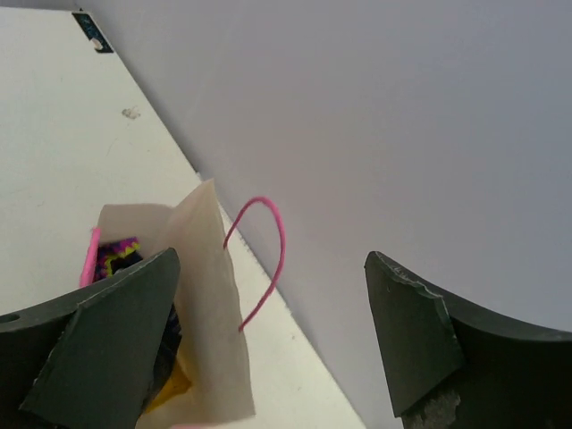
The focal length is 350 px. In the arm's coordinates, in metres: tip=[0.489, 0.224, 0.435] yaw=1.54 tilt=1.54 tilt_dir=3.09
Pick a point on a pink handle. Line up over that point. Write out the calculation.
Pink handle: at (266, 201)
Where the gripper would land: (107, 403)
Error right in the image ≈ 0.139 m
Error up in the image ≈ 0.293 m
Image right, in the arm's axes = (cos(yaw), sin(yaw)) = (cos(1.54), sin(1.54)) = (0.031, 1.000)
Image up, in the arm's axes = (-sin(yaw), cos(yaw)) = (-1.000, 0.031)
Move = error right × image right + error up × image up = 0.139 × (0.031, 1.000) + 0.293 × (-1.000, 0.031) = (-0.289, 0.148) m
Goal = tip + move = (0.489, 0.224) + (-0.289, 0.148) = (0.200, 0.372) m
Length of the move = √((-0.289)² + 0.148²) = 0.325 m
Lined up already (within 0.02 m)? 0.325 ≥ 0.02, so no
